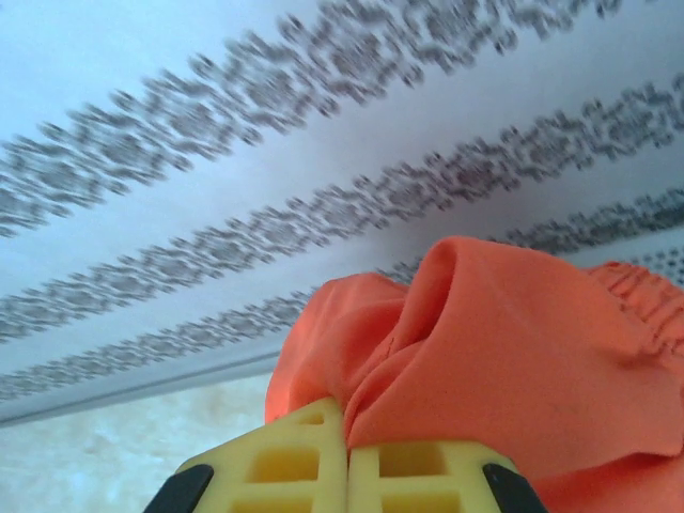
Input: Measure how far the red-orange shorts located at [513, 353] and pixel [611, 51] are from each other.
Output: about 28.3 centimeters
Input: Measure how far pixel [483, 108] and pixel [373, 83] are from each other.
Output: about 8.3 centimeters
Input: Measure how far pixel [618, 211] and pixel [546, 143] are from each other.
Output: about 13.8 centimeters
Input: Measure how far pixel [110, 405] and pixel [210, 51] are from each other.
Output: about 56.1 centimeters
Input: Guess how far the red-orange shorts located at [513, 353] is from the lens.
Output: about 7.9 centimeters
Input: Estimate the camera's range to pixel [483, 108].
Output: about 29.7 centimeters
